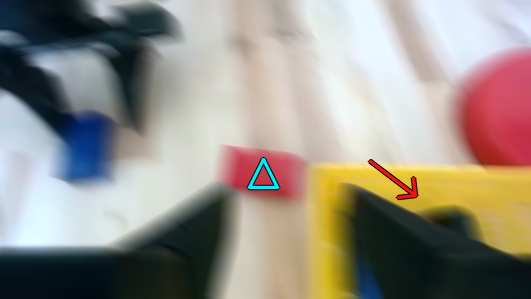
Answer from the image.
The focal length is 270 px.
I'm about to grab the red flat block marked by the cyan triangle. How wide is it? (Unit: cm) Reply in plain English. Side to side, the width of the red flat block marked by the cyan triangle is about 3.5 cm.
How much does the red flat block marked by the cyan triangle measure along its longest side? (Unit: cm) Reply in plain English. Based on the photo, the length of the red flat block marked by the cyan triangle is estimated at 6.2 cm.
